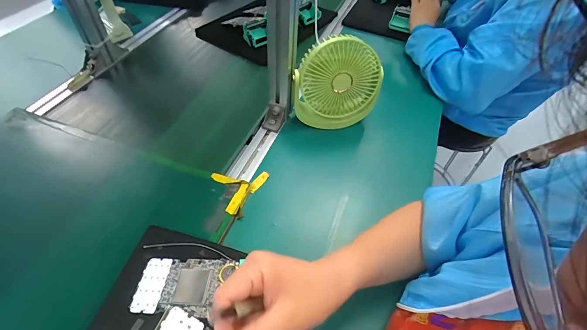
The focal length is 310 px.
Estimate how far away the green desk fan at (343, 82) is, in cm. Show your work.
Edge pixels: (338, 35), (338, 129)
Actual size ≈ 17.5 cm
Apparent size = 129 − 35 = 94 px
Distance = focal length × actual size ÷ apparent size = 310 × 17.5 ÷ 94 = 57.7 cm
